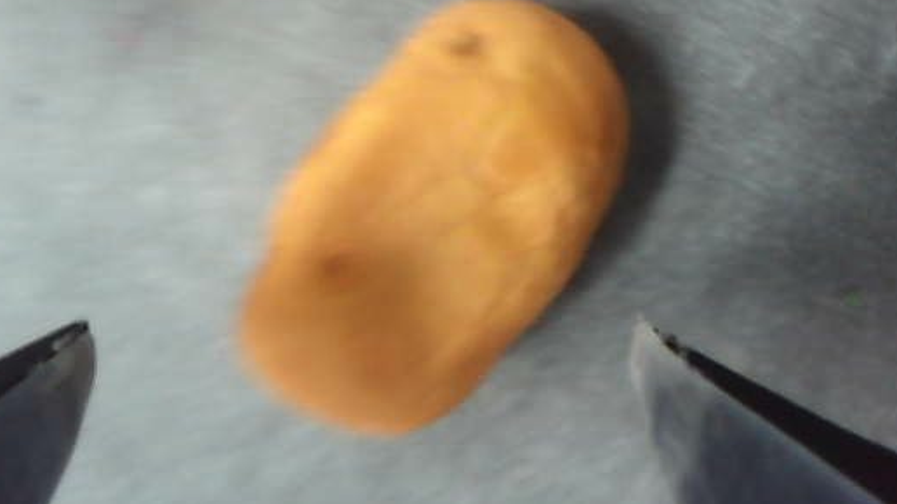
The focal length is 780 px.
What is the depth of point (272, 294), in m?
0.147
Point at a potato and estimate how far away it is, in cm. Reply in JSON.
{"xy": [445, 204], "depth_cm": 13.8}
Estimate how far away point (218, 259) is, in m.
0.206
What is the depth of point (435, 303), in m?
0.140
